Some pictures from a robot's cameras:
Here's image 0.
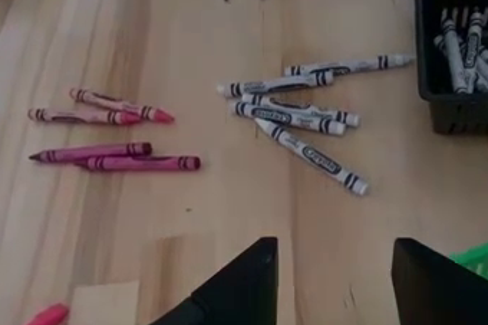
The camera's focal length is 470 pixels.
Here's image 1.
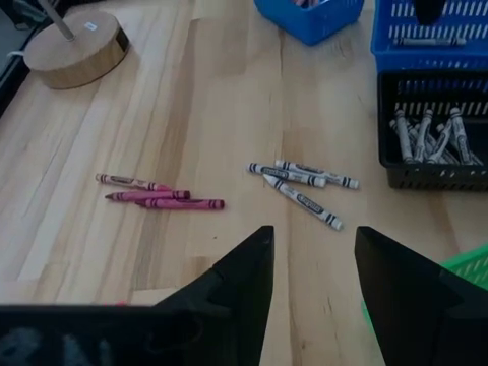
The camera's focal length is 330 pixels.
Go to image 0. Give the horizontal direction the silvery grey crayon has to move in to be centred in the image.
Left.
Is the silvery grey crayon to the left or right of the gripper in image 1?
Right.
